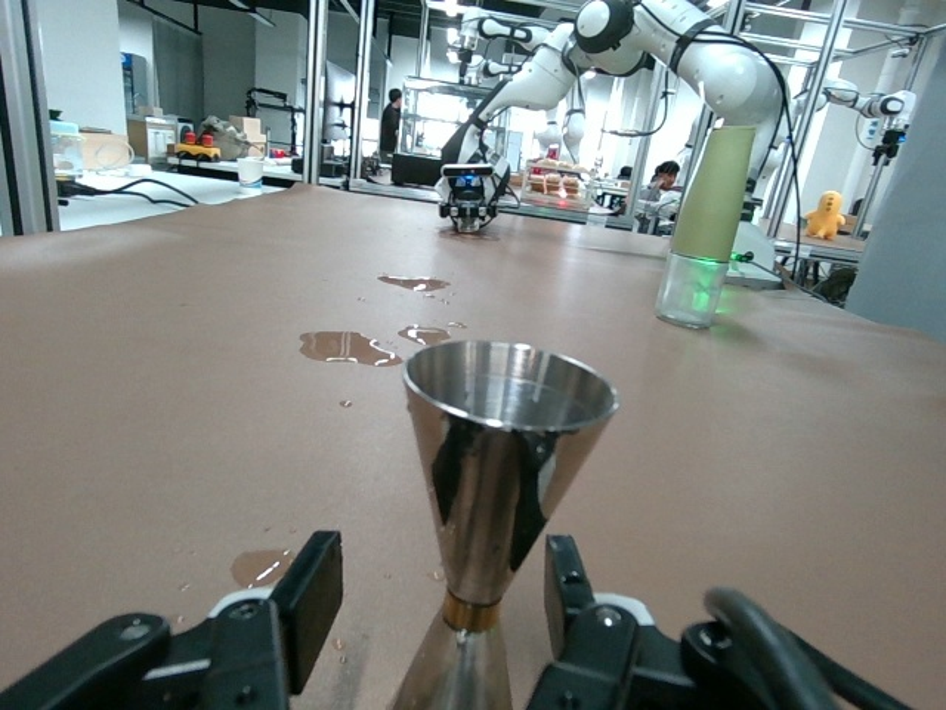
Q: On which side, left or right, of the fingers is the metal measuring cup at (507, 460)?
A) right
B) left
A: A
